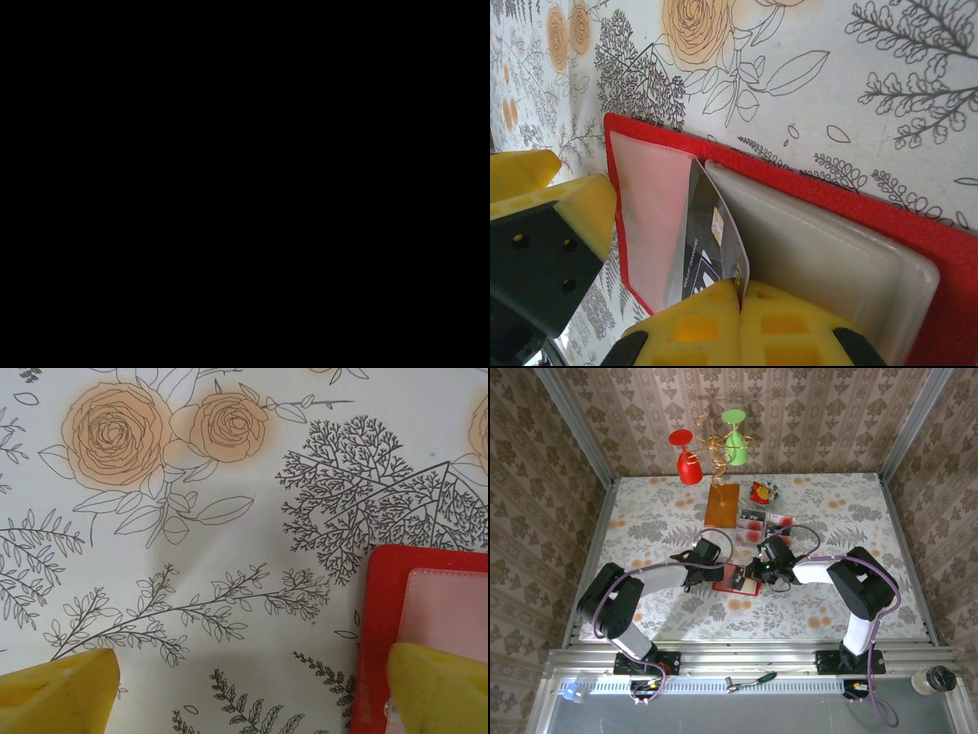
Input: State the lateral offset of the dark credit card located at (707, 240) with respect to the gripper tips. [centimetres]
Output: Left 1.2 cm
Input: wrist view, how much up or down to line the jaws with the dark credit card located at (707, 240) in centimetres?
Output: Up 0.5 cm
Input: how much further does the gripper need to advance to be level with the dark credit card located at (707, 240)
[centimetres]
Output: 2.2 cm
